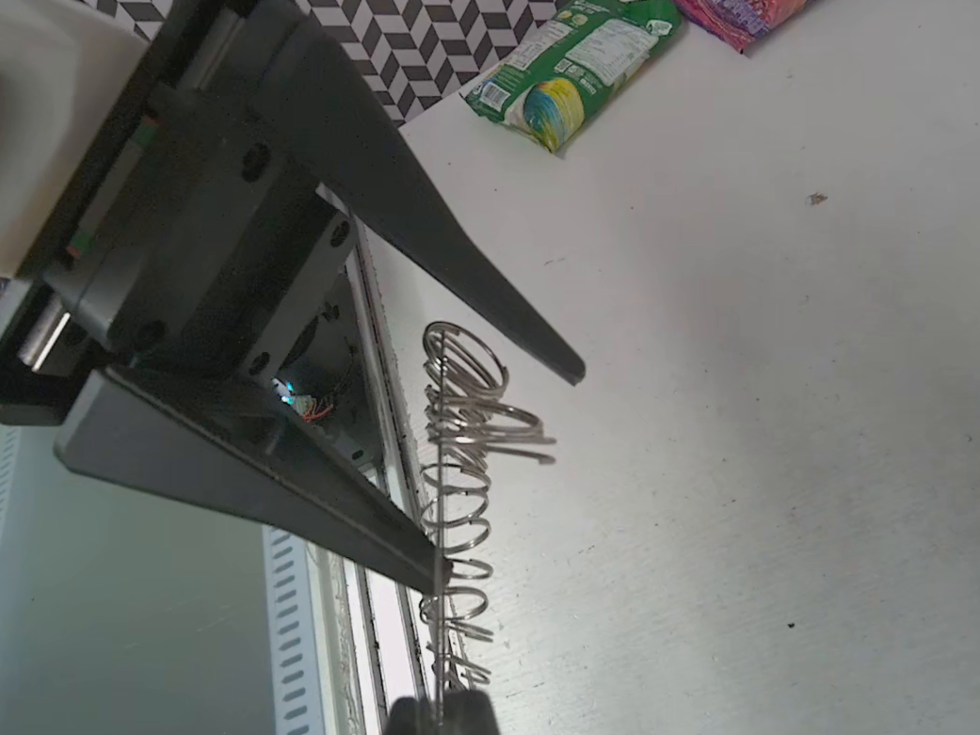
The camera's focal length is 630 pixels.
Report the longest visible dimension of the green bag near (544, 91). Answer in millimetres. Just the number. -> 157
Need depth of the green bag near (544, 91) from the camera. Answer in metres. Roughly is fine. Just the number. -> 0.54
